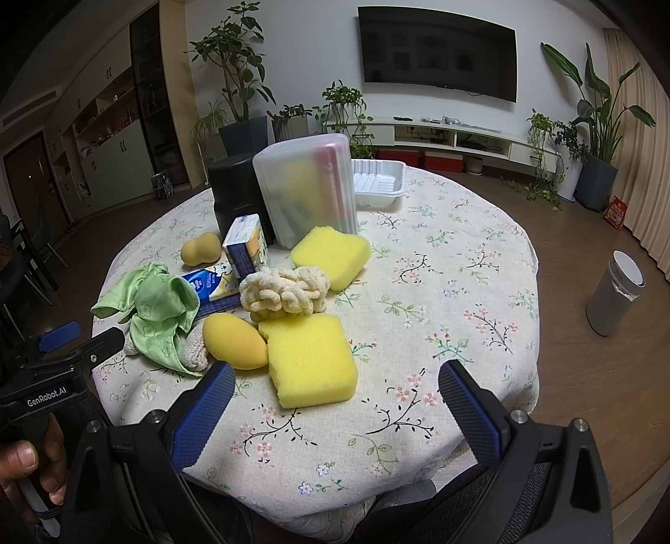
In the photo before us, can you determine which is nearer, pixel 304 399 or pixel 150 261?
pixel 304 399

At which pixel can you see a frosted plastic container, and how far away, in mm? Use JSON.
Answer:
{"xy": [310, 184], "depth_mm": 250}

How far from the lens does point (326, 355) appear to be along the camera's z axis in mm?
167

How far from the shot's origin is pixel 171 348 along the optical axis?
18.0 cm

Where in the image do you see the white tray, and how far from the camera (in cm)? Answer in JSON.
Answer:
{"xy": [377, 182], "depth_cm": 45.8}

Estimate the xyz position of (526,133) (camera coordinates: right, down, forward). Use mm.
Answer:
(1724, -1424, 1508)

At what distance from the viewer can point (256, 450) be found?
0.140m

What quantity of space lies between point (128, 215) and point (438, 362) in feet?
10.011

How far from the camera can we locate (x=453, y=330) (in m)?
0.202

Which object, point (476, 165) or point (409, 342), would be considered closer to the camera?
point (409, 342)

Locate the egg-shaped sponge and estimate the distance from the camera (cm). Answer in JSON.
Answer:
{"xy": [235, 341], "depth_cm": 17.6}

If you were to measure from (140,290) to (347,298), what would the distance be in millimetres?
197

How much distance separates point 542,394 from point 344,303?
2.440 ft

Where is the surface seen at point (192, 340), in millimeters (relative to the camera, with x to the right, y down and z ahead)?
(-116, 40, 182)

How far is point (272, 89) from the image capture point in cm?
165.1

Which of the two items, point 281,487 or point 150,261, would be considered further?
point 150,261

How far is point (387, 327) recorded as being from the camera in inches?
8.31

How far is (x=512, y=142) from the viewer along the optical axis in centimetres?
141.2

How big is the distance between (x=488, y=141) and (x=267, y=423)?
2.431 meters

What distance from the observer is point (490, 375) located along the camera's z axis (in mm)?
165
